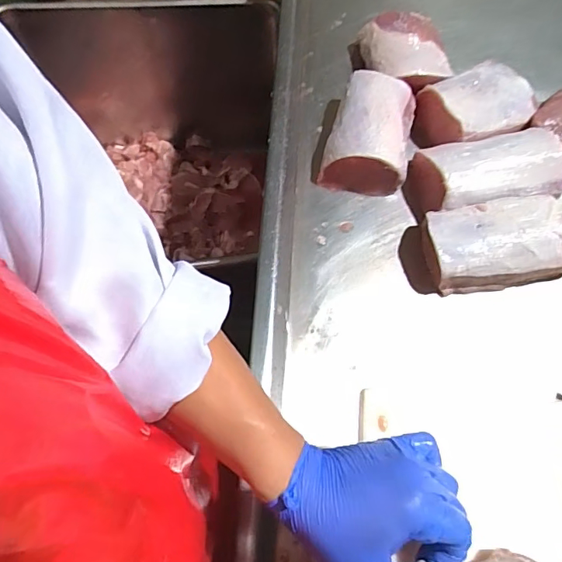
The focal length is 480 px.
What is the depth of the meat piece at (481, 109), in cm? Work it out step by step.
Edges: (411, 130), (536, 99)
Real size ≈ 18.9 cm
Size in pixels = √((536 − 411)² + (130 − 99)²) = 129 px
Distance = focal length × real size ÷ size in pixels = 480 × 18.9 ÷ 129 = 70.3 cm
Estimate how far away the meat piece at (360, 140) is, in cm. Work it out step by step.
Edges: (385, 74), (357, 193)
Real size ≈ 17.5 cm
Size in pixels = √((385 − 357)² + (193 − 74)²) = 122 px
Distance = focal length × real size ÷ size in pixels = 480 × 17.5 ÷ 122 = 68.9 cm
